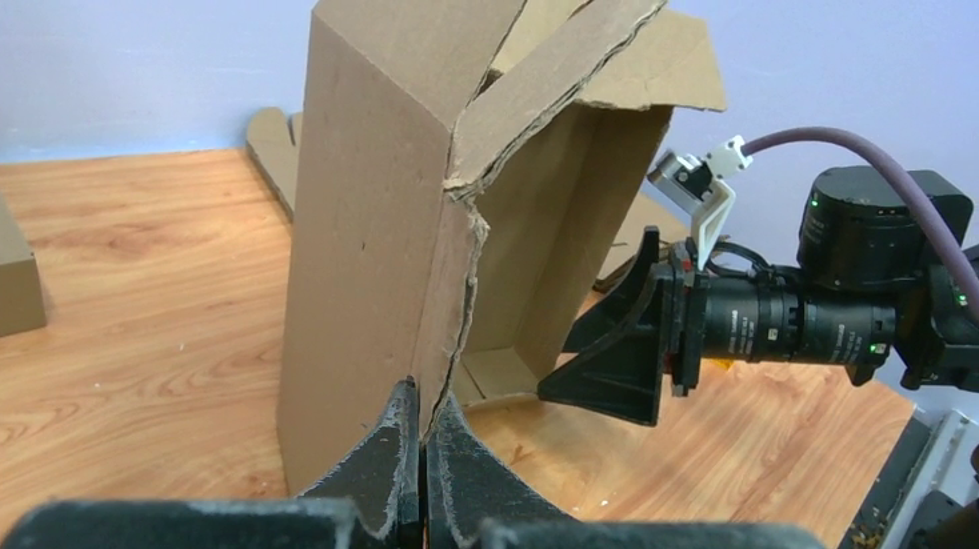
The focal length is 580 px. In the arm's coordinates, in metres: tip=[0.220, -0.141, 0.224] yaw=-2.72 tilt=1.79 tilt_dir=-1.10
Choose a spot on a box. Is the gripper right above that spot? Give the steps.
Box: at (487, 116)
Where the gripper would land: (423, 393)
Error right in the picture ~ -0.004 m
Error up in the picture ~ 0.011 m
Picture right, in the arm's axes = (cos(yaw), sin(yaw)) = (cos(-2.72), sin(-2.72)) = (-0.912, -0.409)
Picture up, in the arm's axes = (-sin(yaw), cos(yaw)) = (0.409, -0.912)
Move = error right * picture right + error up * picture up = -0.004 * (-0.912, -0.409) + 0.011 * (0.409, -0.912) = (0.008, -0.008) m
New position = tip + move = (0.220, -0.141) + (0.008, -0.008) = (0.228, -0.149) m
Distance to move = sqrt(0.008**2 + (-0.008)**2) = 0.011 m
Lined up (within 0.02 m)? 0.011 < 0.02, so yes
